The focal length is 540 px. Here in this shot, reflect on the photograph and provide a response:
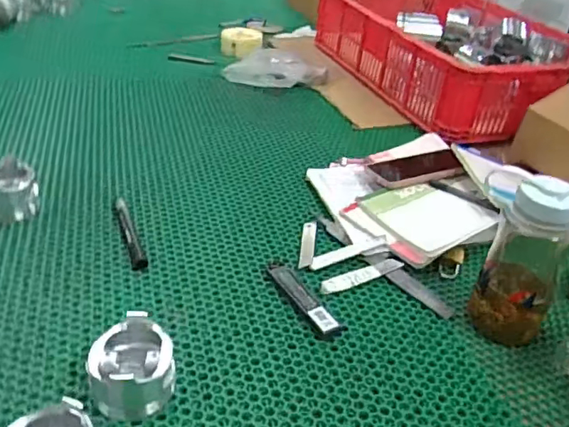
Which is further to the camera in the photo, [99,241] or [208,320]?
[99,241]

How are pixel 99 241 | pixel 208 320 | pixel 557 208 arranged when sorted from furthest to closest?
pixel 99 241 > pixel 208 320 > pixel 557 208

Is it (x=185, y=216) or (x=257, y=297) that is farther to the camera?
(x=185, y=216)

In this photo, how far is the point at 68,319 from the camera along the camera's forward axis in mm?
567

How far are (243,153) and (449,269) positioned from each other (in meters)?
0.386

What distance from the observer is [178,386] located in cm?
50.6

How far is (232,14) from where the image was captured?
1562 millimetres

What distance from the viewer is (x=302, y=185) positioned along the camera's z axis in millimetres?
811

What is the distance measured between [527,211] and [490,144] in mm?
453

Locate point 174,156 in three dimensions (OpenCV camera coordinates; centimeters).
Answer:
(-17.1, -8.8, 85.9)

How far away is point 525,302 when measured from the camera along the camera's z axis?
1.773ft

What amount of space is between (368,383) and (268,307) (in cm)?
13.9

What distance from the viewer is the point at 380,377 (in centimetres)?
53.2

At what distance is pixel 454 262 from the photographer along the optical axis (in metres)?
0.674

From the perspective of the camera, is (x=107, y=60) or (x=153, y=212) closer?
(x=153, y=212)

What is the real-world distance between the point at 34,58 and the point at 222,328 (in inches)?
34.41

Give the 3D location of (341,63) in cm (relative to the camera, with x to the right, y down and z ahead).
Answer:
(13.3, -35.0, 126.7)

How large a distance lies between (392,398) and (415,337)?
3.38 inches

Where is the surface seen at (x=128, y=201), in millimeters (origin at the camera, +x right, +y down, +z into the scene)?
(-207, -17, 736)

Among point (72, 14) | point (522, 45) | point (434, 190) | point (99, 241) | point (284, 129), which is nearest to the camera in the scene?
point (99, 241)

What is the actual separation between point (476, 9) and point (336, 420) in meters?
1.149

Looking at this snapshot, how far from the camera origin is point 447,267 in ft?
2.201

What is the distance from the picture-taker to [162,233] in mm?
691
